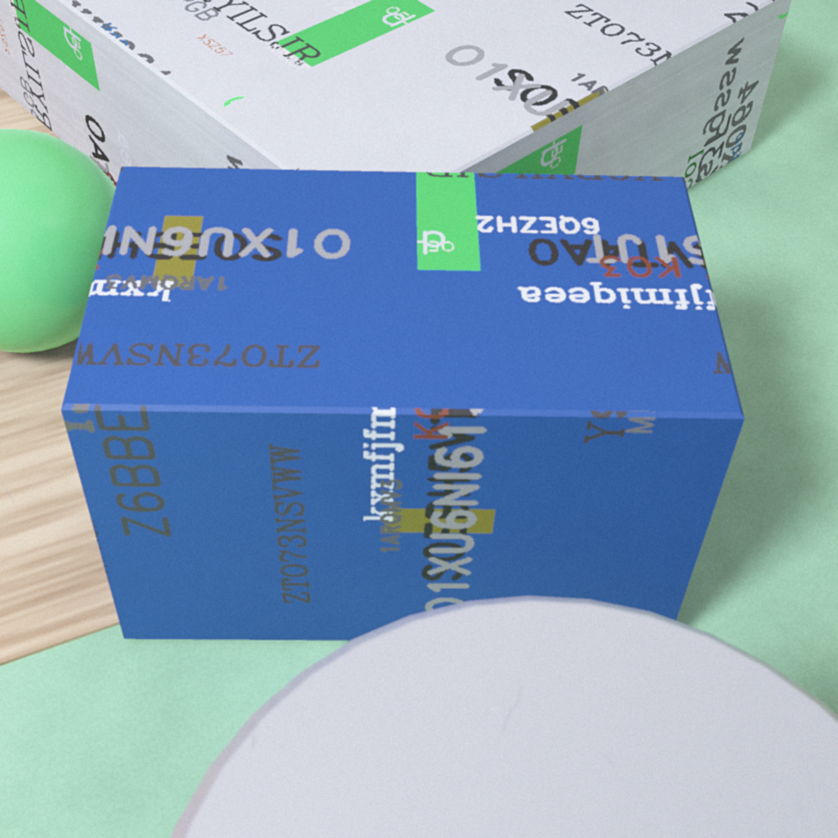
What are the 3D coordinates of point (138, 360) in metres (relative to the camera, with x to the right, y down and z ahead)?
(-0.051, -0.011, 0.223)

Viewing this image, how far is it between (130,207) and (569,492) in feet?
0.348

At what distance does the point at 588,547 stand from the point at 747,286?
14.2cm

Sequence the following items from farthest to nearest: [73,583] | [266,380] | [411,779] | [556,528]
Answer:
[73,583]
[556,528]
[266,380]
[411,779]

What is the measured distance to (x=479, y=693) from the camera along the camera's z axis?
130 mm

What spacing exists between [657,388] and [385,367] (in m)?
0.049

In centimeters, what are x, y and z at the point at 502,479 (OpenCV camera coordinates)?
(1.6, 1.1, 23.2)

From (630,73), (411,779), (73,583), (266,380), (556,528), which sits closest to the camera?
(411,779)

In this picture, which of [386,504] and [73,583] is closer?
[386,504]

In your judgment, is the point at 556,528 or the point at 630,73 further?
the point at 630,73

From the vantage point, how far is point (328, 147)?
0.984 ft

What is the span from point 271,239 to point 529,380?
0.062 metres

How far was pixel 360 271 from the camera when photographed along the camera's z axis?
242mm

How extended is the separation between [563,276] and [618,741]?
0.131m

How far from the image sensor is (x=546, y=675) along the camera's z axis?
132 mm

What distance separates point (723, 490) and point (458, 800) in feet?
0.657

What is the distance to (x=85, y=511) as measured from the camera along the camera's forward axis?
29.6 cm

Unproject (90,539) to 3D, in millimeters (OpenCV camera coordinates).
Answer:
(-77, 28, 291)

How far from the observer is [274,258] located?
24.3 cm

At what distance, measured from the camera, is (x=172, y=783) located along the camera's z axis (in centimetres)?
25.2

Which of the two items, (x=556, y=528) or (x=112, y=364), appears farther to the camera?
(x=556, y=528)

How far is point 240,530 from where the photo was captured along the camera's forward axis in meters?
0.243

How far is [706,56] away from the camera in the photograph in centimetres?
34.6
